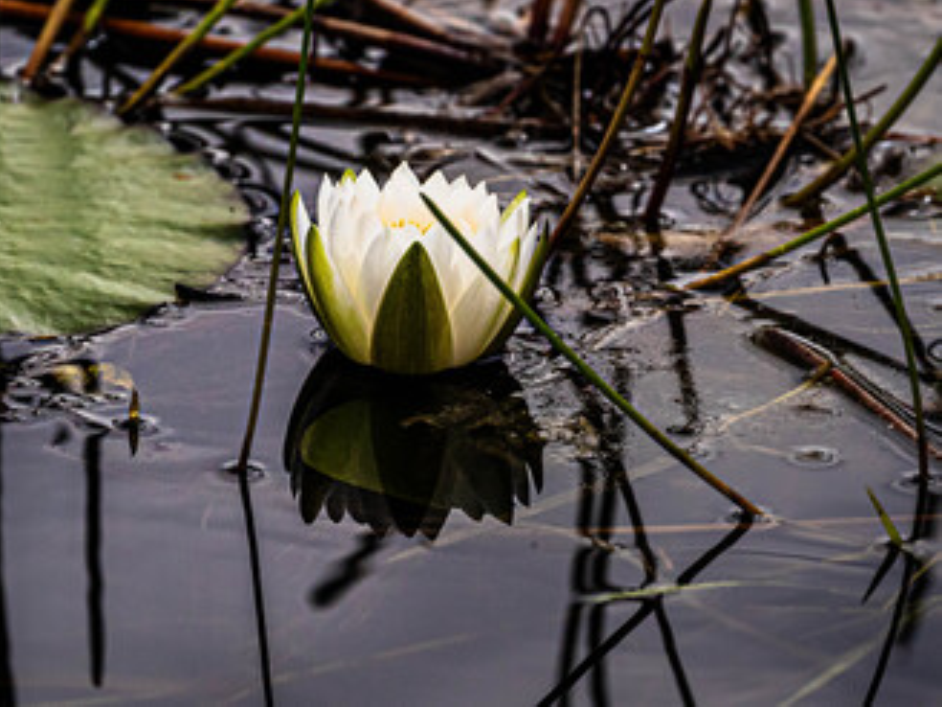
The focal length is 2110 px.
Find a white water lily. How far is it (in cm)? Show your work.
Location: (412, 268)
Endpoints: (294, 248), (532, 285)
Size in pixels = sqrt((532 - 294)^2 + (285 - 248)^2) = 241 px
Real size ≈ 9.6 cm
Depth = focal length * real size / size in pixels = 2110 * 9.6 / 241 = 84.0 cm
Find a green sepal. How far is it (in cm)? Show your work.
Location: (334, 300)
Endpoints: (311, 225), (366, 363)
Size in pixels = sqrt((366 - 311)^2 + (363 - 225)^2) = 149 px
Real size ≈ 6.0 cm
Depth = focal length * real size / size in pixels = 2110 * 6.0 / 149 = 85.0 cm
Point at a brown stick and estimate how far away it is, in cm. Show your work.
Location: (776, 153)
Endpoints: (713, 260), (834, 58)
Size in pixels = sqrt((834 - 713)^2 + (260 - 58)^2) = 235 px
Real size ≈ 12.0 cm
Depth = focal length * real size / size in pixels = 2110 * 12.0 / 235 = 107.7 cm
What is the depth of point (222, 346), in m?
0.893
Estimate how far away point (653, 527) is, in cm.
78.2
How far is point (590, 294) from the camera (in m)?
0.941
